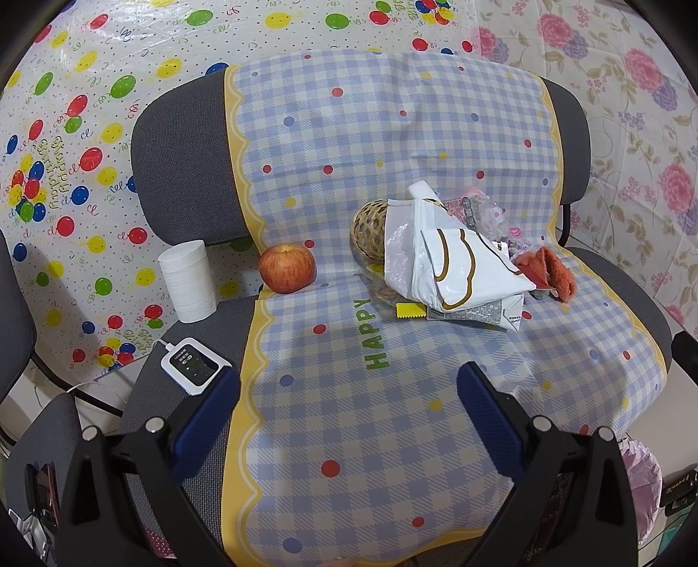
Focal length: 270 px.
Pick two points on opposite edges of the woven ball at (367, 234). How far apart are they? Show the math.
True size ≈ 7.5 cm
Endpoints: (366, 257), (370, 202)
Size in the image = √((370 - 366)² + (257 - 202)²) = 55 px
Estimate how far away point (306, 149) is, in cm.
31.9
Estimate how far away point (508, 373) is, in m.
0.226
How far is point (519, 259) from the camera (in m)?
0.309
